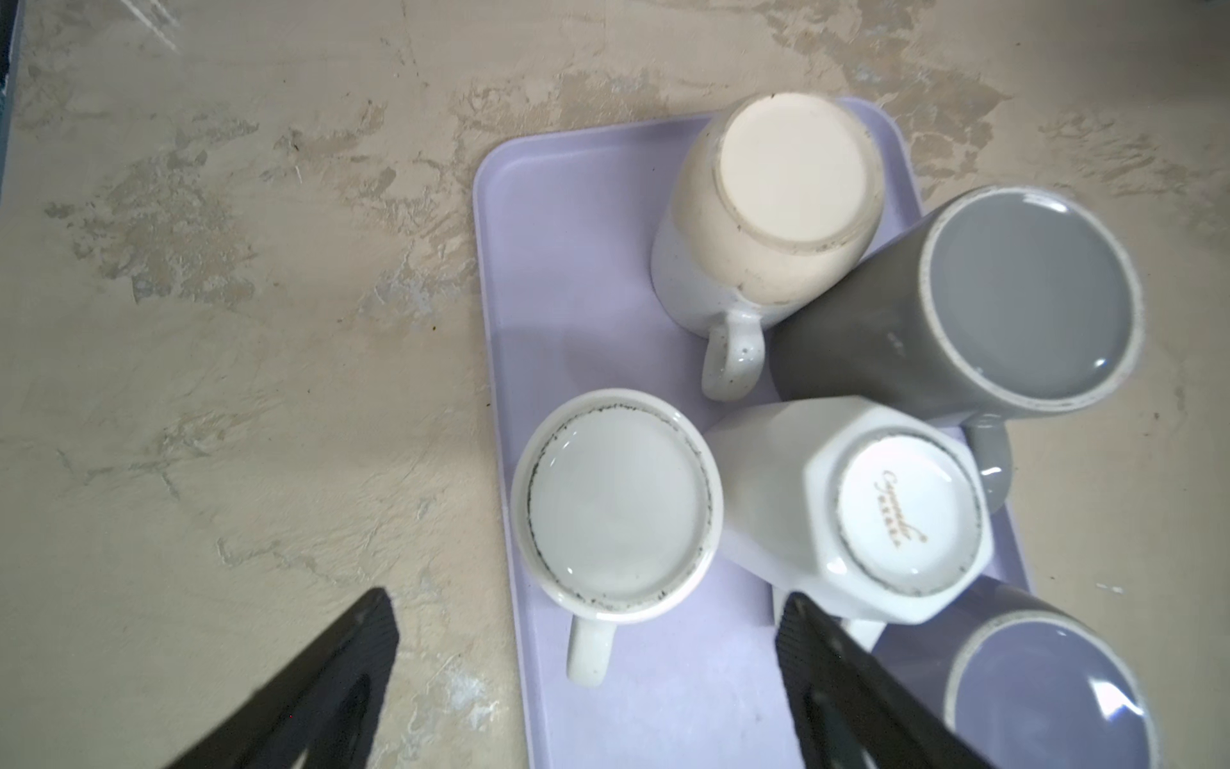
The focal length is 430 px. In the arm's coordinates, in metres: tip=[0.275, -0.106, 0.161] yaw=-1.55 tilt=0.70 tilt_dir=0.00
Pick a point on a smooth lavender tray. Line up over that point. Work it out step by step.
Smooth lavender tray: at (565, 300)
Going straight down, the gripper lands at: (584, 564)
Error right in the picture ≈ -0.009 m
Error up in the picture ≈ 0.126 m
Picture right, in the arm's axes = (cos(yaw), sin(yaw)) = (cos(-1.55), sin(-1.55)) = (0.021, -1.000)
Picture up, in the arm's axes = (-sin(yaw), cos(yaw)) = (1.000, 0.021)
Move = error right × picture right + error up × picture up = -0.009 × (0.021, -1.000) + 0.126 × (1.000, 0.021) = (0.126, 0.012) m
New position = tip + move = (0.275, -0.106) + (0.126, 0.012) = (0.401, -0.094) m
Length of the move = √(0.126² + 0.012²) = 0.127 m
Lined up before the move (within 0.02 m)? 0.127 ≥ 0.02, so no
